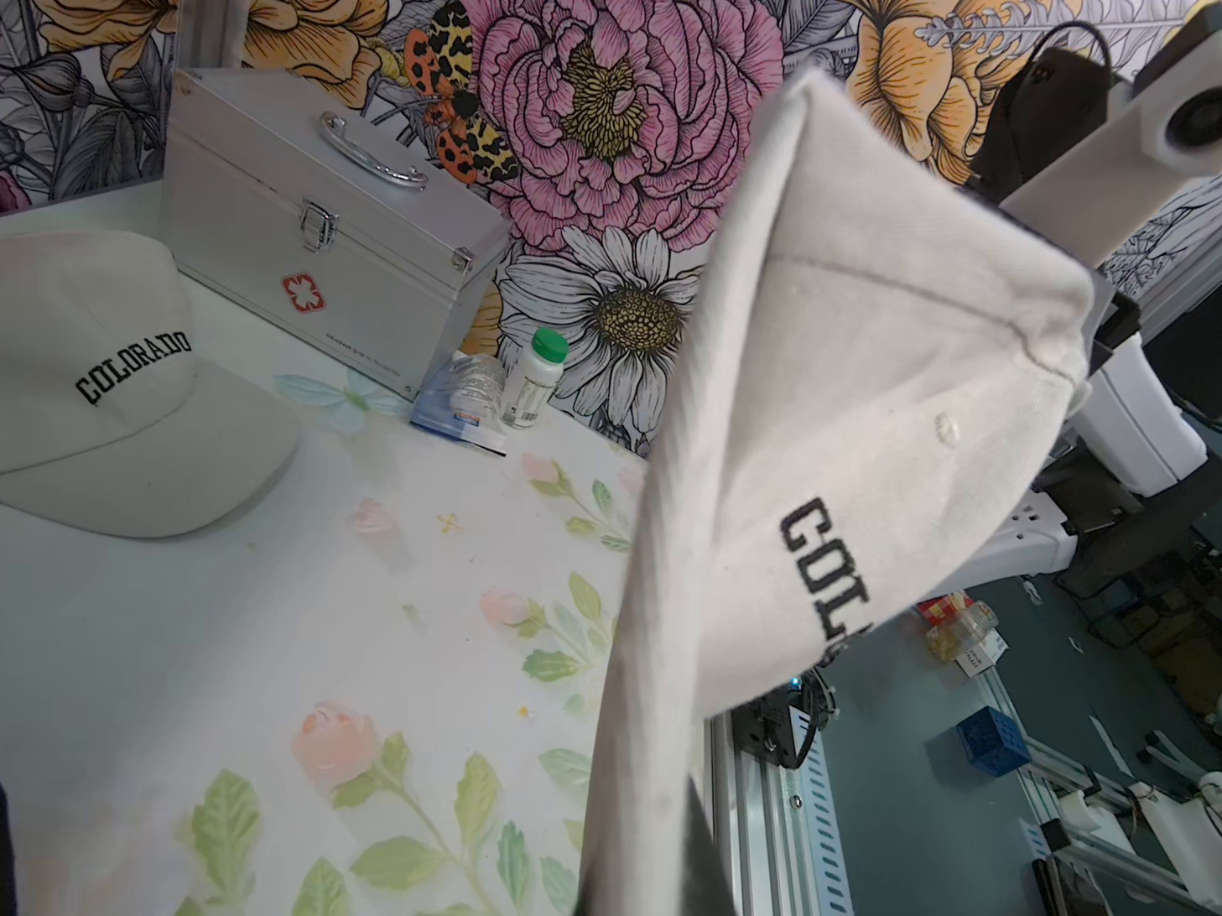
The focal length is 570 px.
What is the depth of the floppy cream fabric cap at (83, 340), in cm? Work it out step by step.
Physical span ≈ 19.2 cm
Endpoints: (83, 231), (83, 528)
Apparent span = 528 - 231 = 297 px
Distance = focal length × physical span / apparent span = 570 × 19.2 / 297 = 36.8 cm
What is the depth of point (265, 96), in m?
0.494
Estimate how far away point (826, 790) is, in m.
0.553
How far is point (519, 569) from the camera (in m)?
0.524
